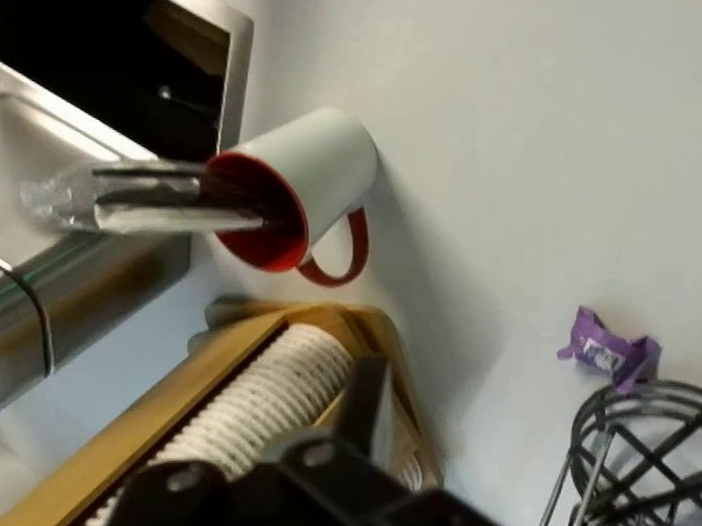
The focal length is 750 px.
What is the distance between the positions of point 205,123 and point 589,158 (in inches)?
13.78

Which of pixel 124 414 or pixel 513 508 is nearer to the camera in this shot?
pixel 124 414

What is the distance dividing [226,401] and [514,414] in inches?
9.62

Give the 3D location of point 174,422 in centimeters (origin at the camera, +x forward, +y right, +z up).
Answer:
(59.1, -13.4, -12.4)

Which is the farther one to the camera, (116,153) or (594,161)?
(116,153)

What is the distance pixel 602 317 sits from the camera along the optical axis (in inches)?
21.15

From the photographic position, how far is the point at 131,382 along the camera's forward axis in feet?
3.144

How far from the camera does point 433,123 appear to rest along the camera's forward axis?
53.7 centimetres

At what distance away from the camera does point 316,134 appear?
54.3 centimetres

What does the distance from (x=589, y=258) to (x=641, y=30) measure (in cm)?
16.1

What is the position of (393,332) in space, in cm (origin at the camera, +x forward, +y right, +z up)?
(65.9, 3.9, -6.2)

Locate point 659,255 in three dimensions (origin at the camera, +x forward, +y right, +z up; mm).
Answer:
(488, 211, 6)

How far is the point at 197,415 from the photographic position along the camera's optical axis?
605 millimetres

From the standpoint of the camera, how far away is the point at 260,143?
1.694 feet

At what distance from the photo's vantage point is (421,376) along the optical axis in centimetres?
67.4

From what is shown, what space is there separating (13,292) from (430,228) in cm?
32.3

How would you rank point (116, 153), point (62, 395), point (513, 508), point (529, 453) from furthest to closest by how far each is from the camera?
point (62, 395)
point (116, 153)
point (513, 508)
point (529, 453)

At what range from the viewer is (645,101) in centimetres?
44.7

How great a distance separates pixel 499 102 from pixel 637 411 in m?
0.255

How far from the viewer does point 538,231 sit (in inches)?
20.90

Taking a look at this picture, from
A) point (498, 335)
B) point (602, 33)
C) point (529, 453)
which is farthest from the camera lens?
point (529, 453)

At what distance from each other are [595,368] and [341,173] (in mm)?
247

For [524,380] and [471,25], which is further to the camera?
[524,380]
